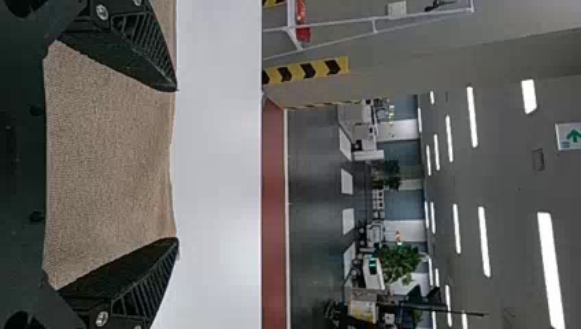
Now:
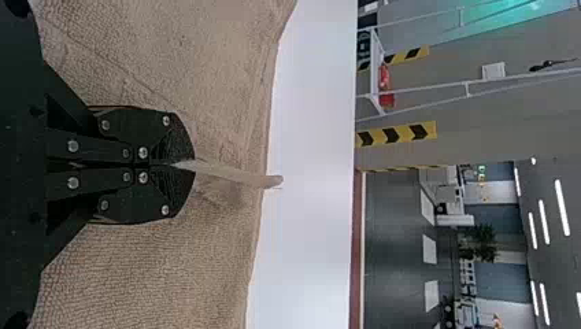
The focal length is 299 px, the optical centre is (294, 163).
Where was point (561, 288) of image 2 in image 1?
[444, 203]
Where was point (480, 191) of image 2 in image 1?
[390, 129]
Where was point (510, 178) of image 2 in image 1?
[414, 117]
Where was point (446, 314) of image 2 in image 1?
[359, 235]
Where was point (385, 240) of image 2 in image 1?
[306, 175]
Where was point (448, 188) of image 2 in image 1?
[363, 126]
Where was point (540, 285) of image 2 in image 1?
[431, 204]
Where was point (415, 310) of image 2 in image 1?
[334, 233]
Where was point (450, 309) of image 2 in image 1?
[363, 230]
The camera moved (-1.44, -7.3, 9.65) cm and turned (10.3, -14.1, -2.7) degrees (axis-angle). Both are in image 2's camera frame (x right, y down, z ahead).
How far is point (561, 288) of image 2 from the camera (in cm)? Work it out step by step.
Same point in image 1: (444, 203)
Lens distortion: small
With the camera's turn undone = (444, 203) rotated by (-10.3, 14.1, 2.7) degrees = (559, 284)
Parallax in y = 284 - 288 = -4 px, too small to triangulate
Depth by eye ≈ 746.3 cm
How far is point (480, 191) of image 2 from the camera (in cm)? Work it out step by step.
Same point in image 1: (390, 129)
Lens distortion: small
With the camera's turn undone = (390, 129) rotated by (-10.3, 14.1, 2.7) degrees = (480, 189)
Parallax in y = 189 - 191 = -2 px, too small to triangulate
Depth by eye ≈ 1145.0 cm
